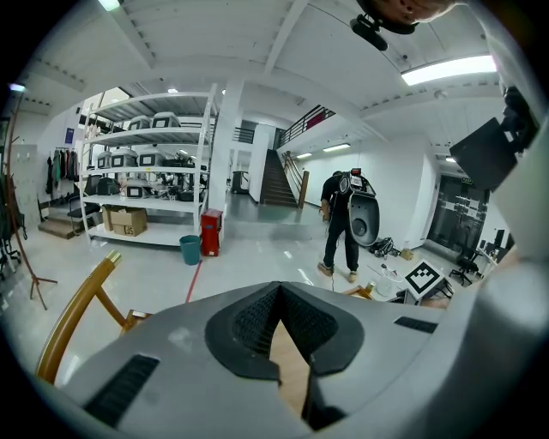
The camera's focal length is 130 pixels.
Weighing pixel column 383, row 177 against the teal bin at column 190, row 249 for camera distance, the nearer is the teal bin at column 190, row 249.
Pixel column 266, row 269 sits 1.46 metres from the camera.
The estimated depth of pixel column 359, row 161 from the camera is 3.34 metres.
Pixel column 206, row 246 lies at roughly 1.42 metres from the camera.
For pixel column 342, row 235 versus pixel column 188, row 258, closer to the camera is pixel column 188, row 258.
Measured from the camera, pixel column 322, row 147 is 4.58 metres away.
